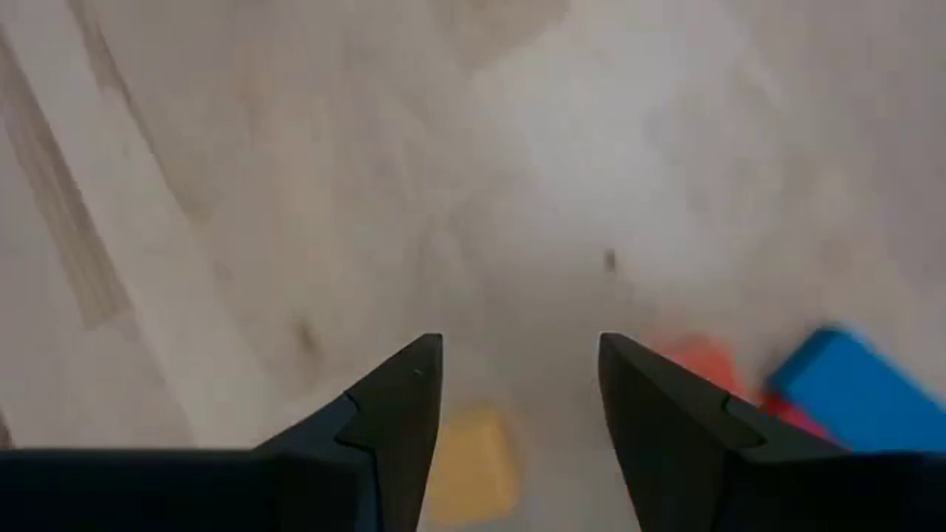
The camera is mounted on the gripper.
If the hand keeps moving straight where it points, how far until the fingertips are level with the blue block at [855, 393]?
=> 0.032 m
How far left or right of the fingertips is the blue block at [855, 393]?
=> Right 0.110 m
